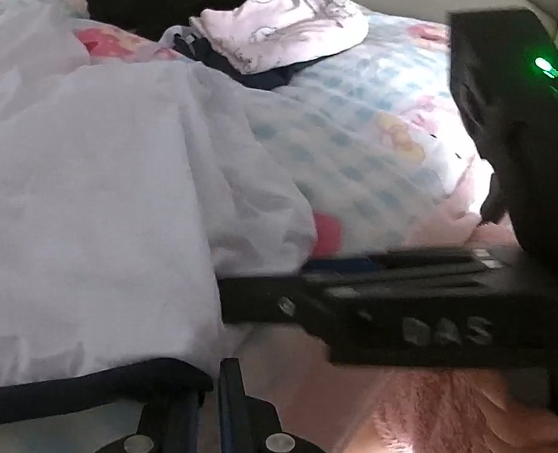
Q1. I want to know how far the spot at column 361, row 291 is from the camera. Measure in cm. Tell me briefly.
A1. In camera coordinates, the spot at column 361, row 291 has a depth of 9.4cm.

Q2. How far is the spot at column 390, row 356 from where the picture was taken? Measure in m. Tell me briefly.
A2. Looking through the camera, the spot at column 390, row 356 is about 0.082m away.

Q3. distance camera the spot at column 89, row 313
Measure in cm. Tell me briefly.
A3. Seen from the camera, the spot at column 89, row 313 lies at a depth of 10.7cm.

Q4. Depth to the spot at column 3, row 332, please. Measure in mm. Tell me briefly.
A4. Seen from the camera, the spot at column 3, row 332 lies at a depth of 96mm.

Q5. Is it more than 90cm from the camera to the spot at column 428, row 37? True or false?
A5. False.

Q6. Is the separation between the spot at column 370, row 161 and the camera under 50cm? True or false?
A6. True.

